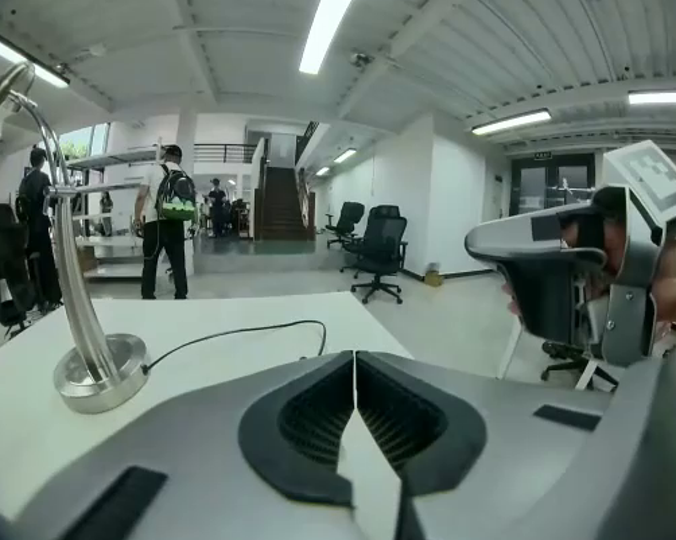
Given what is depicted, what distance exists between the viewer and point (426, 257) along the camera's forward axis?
2.982m

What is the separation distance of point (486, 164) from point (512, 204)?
122.8cm

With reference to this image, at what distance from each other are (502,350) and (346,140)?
4704 mm

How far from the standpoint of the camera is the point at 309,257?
3.501 meters

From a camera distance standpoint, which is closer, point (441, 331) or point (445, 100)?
point (441, 331)

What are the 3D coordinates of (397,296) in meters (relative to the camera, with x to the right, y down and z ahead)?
(0.711, 0.328, 2.353)

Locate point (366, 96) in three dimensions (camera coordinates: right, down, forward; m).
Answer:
(0.395, -2.541, 2.360)

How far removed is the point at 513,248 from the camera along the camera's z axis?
119 mm

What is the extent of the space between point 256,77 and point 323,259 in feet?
9.812

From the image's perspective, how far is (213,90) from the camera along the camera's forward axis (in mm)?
1969

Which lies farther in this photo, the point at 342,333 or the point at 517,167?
the point at 517,167

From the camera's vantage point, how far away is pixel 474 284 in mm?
2948

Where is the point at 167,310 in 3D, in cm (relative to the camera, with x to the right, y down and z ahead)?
(-37.8, 9.5, 38.1)

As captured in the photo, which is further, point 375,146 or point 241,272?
point 375,146

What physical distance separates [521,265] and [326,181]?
625.0cm

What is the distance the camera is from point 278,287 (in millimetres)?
2648

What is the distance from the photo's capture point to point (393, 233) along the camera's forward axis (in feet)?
8.103

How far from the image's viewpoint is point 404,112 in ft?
8.789

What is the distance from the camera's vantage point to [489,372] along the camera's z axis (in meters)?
1.203

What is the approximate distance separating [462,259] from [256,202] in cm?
453.1

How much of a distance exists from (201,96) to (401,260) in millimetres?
3799

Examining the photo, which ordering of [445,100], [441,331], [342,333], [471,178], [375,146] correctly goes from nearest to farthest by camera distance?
[342,333]
[441,331]
[445,100]
[471,178]
[375,146]

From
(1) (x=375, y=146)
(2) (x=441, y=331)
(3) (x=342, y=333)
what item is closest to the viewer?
(3) (x=342, y=333)
